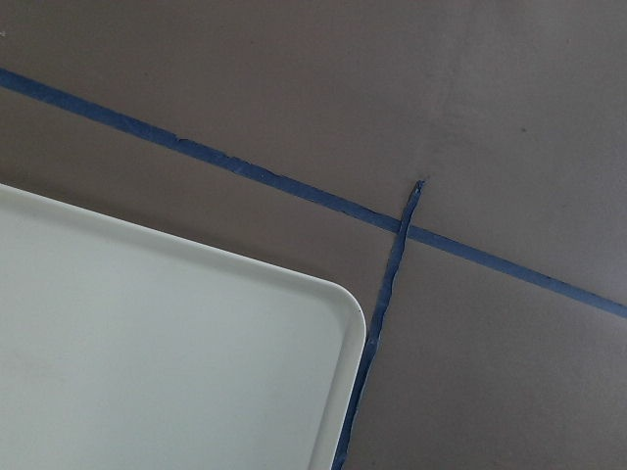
- Check whether the distance from the camera to the spot at pixel (323, 94) exceeds 20 centimeters. True or false?
- true
- The spot at pixel (194, 169) to the spot at pixel (323, 94), how far? No need to be exact.
- 10 centimeters
- Depth estimate for the spot at pixel (355, 359), please. No need to be exact.
- 31 centimeters
- Does the spot at pixel (241, 347) appear closer to the camera than the spot at pixel (535, 217) in this picture? True or false?
- true
- Quick check: how far is the spot at pixel (80, 454) from the spot at pixel (241, 347)? No need to be exact.
- 11 centimeters
- How far is the spot at pixel (80, 454) from me, looking through this camera? No need to be exact.
- 26 centimeters
